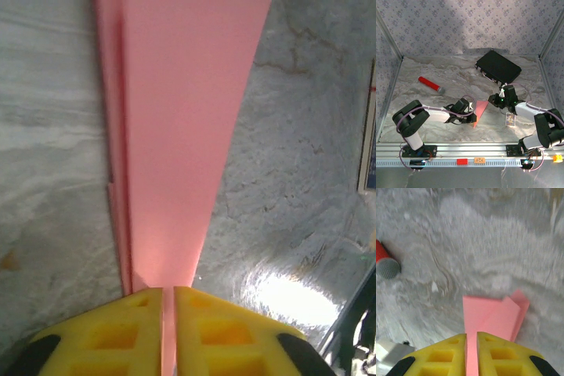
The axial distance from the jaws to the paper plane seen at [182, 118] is 2.3 cm.
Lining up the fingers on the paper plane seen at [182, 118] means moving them 0.4 cm to the right and 5.1 cm up.
